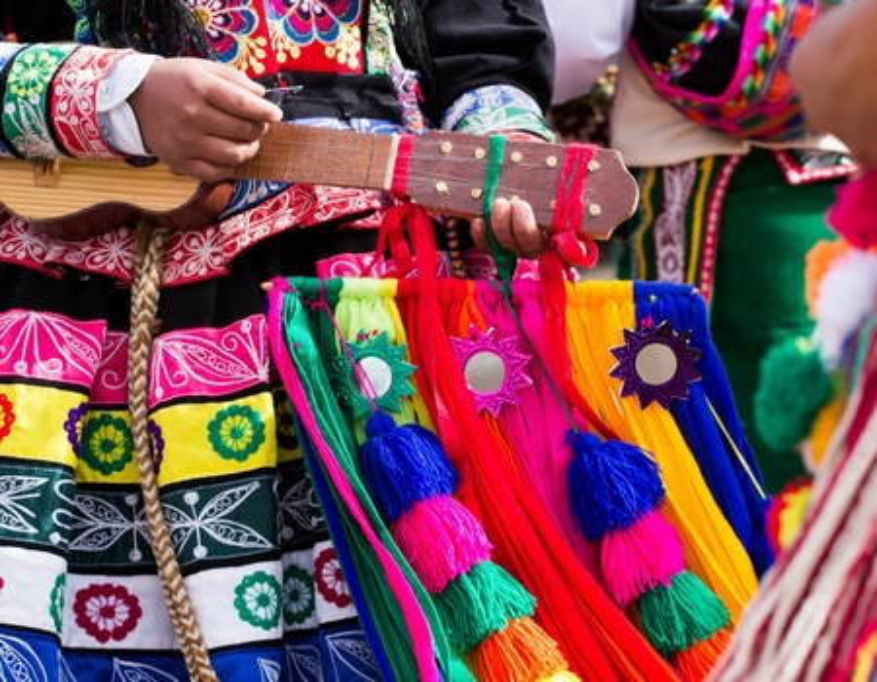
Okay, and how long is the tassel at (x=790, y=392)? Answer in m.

0.07 meters.

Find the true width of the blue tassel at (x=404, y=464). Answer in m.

0.07 meters.

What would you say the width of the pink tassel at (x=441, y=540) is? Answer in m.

0.06 meters.

